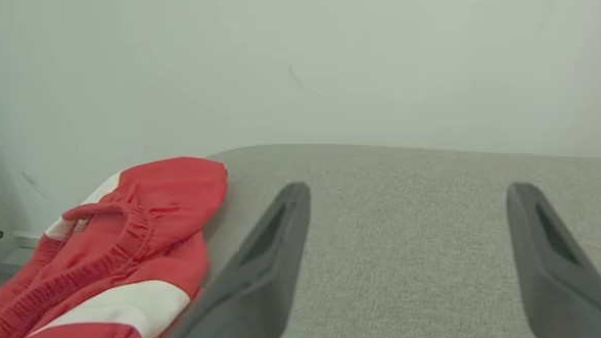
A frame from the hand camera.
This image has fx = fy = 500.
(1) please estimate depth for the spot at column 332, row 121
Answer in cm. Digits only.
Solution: 63.5
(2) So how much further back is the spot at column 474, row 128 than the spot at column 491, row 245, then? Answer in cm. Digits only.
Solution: 28.4
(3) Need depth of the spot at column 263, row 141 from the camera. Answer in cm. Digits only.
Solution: 67.7
